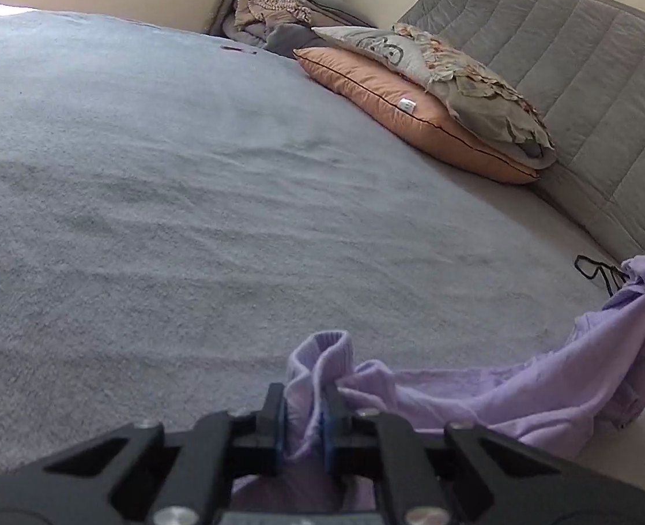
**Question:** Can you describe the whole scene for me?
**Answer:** A wide, soft grey surface that looks like a bed fills most of the view, with a padded grey backrest along the right side. Several cushions, including an orange one with dark piping, are piled near the back. In front, a black gripper pinches a lilac cloth that trails off to the right.

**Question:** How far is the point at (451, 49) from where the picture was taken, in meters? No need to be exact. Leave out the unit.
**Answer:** 0.86

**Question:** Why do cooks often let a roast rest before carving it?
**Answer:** So it keeps more of its juices

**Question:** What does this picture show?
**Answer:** A black two-fingered gripper is holding a piece of light purple fabric over a grey surface like a bed, with cushions in the background.

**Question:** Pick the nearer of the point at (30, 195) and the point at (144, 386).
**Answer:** point at (144, 386)

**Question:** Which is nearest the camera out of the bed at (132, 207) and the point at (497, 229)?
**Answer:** bed at (132, 207)

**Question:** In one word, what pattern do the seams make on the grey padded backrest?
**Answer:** Stripes

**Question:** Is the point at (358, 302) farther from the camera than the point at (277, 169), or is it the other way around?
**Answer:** point at (277, 169)

